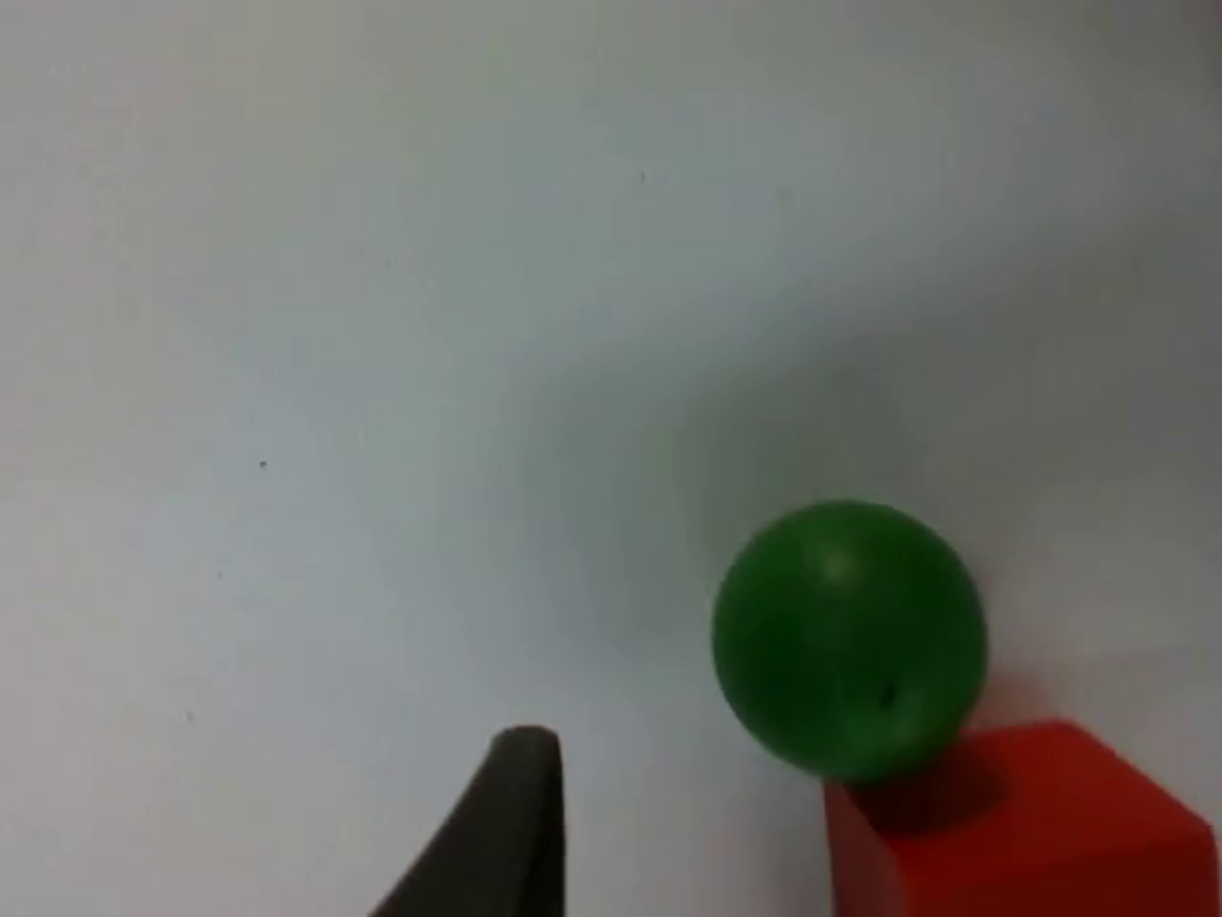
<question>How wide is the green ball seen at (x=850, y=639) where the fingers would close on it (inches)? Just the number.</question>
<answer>1.7</answer>
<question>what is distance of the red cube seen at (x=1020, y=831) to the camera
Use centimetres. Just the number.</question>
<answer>18.3</answer>
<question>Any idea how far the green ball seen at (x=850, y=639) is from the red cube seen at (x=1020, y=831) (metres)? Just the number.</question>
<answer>0.041</answer>
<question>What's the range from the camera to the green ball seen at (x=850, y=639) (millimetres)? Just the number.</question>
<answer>178</answer>
